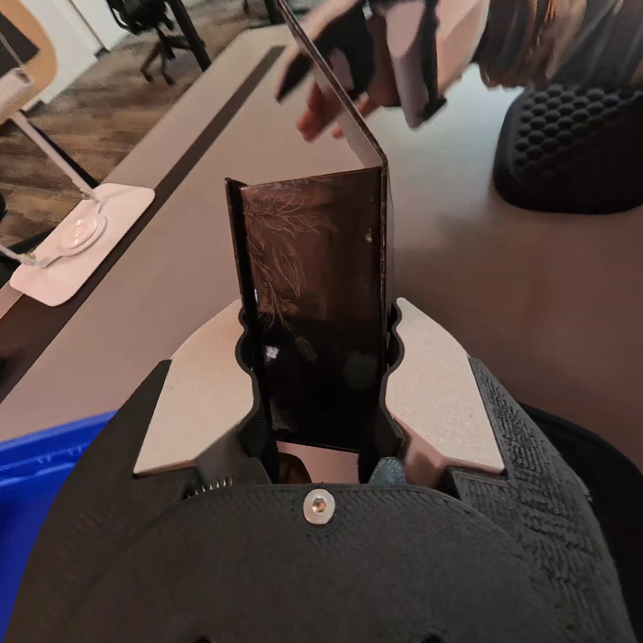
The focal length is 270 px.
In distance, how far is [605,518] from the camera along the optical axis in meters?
0.146

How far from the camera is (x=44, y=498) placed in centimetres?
24.2

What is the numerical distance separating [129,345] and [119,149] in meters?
2.764

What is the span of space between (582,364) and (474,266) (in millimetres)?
109

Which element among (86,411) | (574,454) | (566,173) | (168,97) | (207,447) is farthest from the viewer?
(168,97)

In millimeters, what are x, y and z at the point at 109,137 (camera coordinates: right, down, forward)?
(-1844, -1599, 2345)

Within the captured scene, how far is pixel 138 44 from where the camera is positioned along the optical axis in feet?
10.881

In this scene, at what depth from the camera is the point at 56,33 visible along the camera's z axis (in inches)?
121.30

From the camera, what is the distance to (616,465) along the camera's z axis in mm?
156

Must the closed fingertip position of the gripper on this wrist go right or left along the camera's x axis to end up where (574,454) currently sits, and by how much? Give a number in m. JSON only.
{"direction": "right", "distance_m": 0.153}

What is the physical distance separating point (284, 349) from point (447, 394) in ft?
0.208

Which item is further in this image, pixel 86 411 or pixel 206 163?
pixel 206 163

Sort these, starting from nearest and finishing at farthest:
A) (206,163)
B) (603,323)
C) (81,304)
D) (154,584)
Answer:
(154,584) < (603,323) < (81,304) < (206,163)

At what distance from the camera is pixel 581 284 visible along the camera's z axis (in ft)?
0.715

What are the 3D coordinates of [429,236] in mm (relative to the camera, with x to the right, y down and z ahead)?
(110, -87, 274)

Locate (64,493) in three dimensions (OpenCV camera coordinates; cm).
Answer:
(-5.2, 3.5, 5.5)

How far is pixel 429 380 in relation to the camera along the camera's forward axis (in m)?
0.081

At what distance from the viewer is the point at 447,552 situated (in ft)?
0.143

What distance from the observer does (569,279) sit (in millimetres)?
222

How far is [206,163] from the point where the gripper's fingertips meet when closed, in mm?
428

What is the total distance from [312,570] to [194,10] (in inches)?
210.22

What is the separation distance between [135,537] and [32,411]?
38.5 centimetres

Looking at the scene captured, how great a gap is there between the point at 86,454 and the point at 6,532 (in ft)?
1.061

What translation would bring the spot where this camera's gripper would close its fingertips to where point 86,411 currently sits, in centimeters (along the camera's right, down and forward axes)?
(-24.3, 10.3, 13.6)

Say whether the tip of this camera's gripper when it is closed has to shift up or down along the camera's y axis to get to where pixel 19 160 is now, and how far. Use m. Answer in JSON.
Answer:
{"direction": "up", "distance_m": 1.554}

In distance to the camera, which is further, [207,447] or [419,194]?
[419,194]
